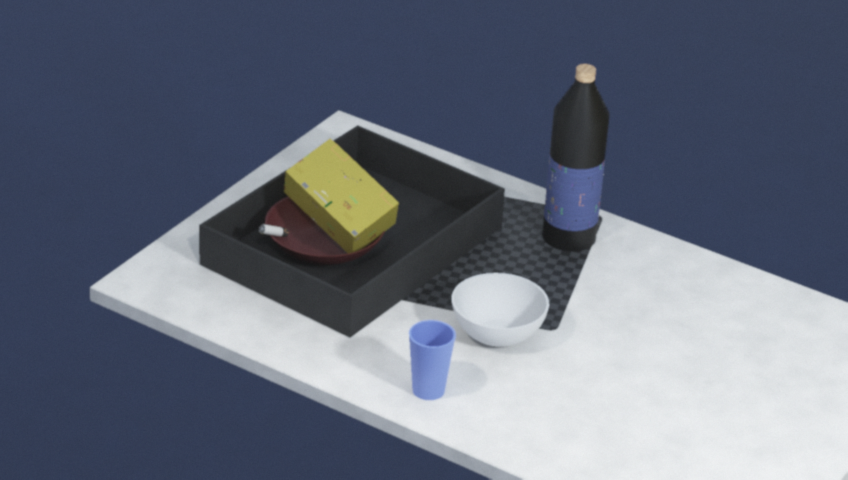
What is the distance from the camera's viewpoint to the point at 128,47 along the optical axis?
6128 mm

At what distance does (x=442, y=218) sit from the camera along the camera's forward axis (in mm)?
3797

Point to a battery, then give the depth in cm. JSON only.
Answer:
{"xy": [274, 230], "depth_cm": 364.2}

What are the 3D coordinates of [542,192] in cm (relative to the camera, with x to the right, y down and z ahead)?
(19.7, -7.9, 388.7)

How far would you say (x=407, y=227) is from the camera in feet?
12.37

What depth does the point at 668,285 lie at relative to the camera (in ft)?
12.06

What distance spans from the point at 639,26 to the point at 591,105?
280.0 cm

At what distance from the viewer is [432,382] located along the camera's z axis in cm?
337.7

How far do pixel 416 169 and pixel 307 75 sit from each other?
7.380 ft

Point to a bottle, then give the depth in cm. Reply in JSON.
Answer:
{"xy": [576, 165], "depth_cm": 365.1}

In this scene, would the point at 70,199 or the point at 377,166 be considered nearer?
the point at 377,166

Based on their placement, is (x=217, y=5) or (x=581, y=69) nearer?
(x=581, y=69)

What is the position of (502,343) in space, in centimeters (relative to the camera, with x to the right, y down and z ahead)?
(11.7, 15.4, 347.9)

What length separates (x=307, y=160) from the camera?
365.8 centimetres

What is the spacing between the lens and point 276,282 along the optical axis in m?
3.56

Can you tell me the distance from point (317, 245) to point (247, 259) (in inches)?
6.40

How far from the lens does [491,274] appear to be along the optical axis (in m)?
3.57

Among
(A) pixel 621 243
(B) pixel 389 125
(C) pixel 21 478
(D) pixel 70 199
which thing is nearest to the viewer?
(A) pixel 621 243

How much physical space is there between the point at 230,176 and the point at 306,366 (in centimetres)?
221.9
